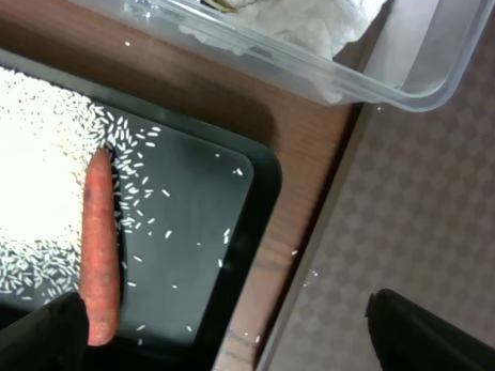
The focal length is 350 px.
The lateral correction needed for the crumpled white tissue at (309, 16) is to the right.
The off-center distance of the orange carrot at (99, 246) from the gripper centerline is 8.2 centimeters left.
Straight-line range from the fingertips to the black tray at (200, 209): 16.1 centimeters.
The depth of the orange carrot at (99, 246) is 22.8 centimeters.
